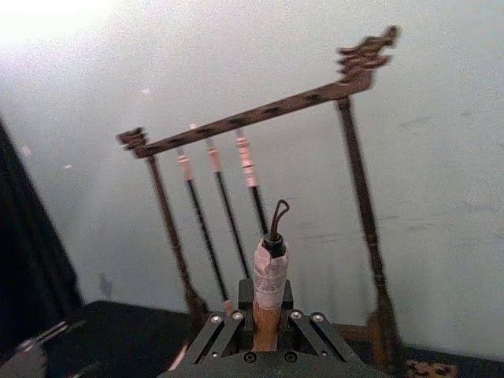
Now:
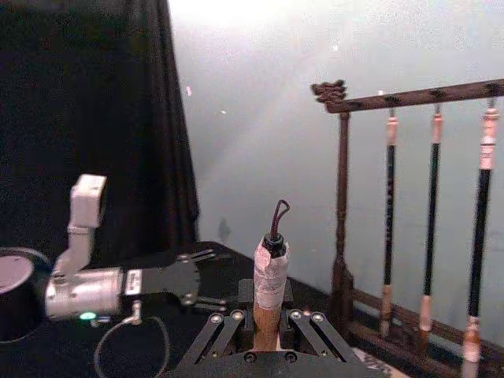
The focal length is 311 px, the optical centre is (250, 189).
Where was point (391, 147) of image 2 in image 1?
[188, 181]
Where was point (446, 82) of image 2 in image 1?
[234, 109]
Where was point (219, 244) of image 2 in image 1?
[106, 301]
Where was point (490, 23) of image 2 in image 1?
[246, 60]
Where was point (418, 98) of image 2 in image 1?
[191, 136]
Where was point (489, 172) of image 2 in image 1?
[255, 187]
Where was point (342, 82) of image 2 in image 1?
[140, 129]
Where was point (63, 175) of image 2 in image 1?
out of view
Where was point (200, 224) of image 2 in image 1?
[81, 285]
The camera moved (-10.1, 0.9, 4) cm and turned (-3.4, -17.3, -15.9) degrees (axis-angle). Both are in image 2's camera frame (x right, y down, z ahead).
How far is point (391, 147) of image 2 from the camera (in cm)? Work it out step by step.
In image 1: (188, 181)
Lens distortion: small
Corrected for the turn = (188, 181) rotated by (3.4, 17.3, 15.9) degrees = (289, 159)
Shift in x = 289 - 391 = -102 px
Pixels from centre = 289 - 250 = 39 px
Depth = (focal length * move right - pixels from centre * move ahead) / shift = (311 * (-10.1) - 39 * 4) / (-102) = (-3141.1 - 156) / (-102) = -3297.1 / (-102) = 32.3 cm
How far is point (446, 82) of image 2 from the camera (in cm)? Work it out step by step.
In image 1: (234, 109)
Lens distortion: small
Corrected for the turn = (234, 109) rotated by (3.4, 17.3, 15.9) degrees = (356, 97)
Shift in x = 356 - 446 = -90 px
Pixels from centre = 356 - 250 = 106 px
Depth = (focal length * move right - pixels from centre * move ahead) / shift = (311 * (-10.1) - 106 * 4) / (-90) = (-3141.1 - 424) / (-90) = -3565.1 / (-90) = 39.6 cm
